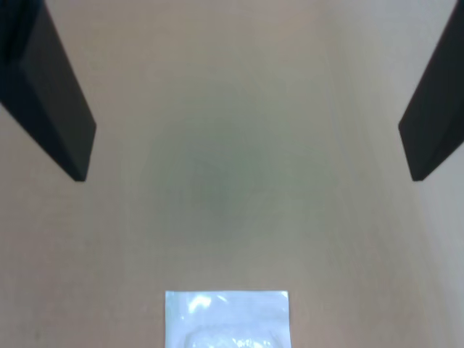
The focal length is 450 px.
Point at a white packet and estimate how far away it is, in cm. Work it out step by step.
Position in the image: (226, 320)
Edges: (165, 319), (288, 319)
Size in pixels = 288 - 165 = 123 px
Real size ~ 7.0 cm
Distance = focal length * real size / size in pixels = 450 * 7.0 / 123 = 25.6 cm
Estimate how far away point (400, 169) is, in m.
0.32
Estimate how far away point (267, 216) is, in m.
0.29
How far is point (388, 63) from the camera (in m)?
0.37
